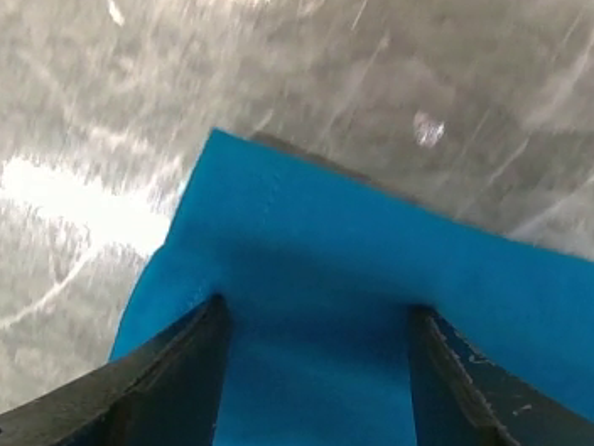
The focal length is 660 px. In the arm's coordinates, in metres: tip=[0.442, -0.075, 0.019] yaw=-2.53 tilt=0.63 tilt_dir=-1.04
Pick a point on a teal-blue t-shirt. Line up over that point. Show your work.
Teal-blue t-shirt: at (311, 252)
Spot straight below the gripper: (315, 313)
Error right in the image ≈ 0.000 m
Error up in the image ≈ 0.015 m
Image right, in the arm's axes = (cos(yaw), sin(yaw)) = (cos(-2.53), sin(-2.53)) = (-0.819, -0.574)
Image up, in the arm's axes = (-sin(yaw), cos(yaw)) = (0.574, -0.819)
Move = error right × image right + error up × image up = 0.000 × (-0.819, -0.574) + 0.015 × (0.574, -0.819) = (0.009, -0.012) m
Goal = tip + move = (0.442, -0.075) + (0.009, -0.012) = (0.451, -0.087) m
Length of the move = √(0.009² + (-0.012)²) = 0.015 m
Lined up already (within 0.02 m)? 0.015 < 0.02, so yes
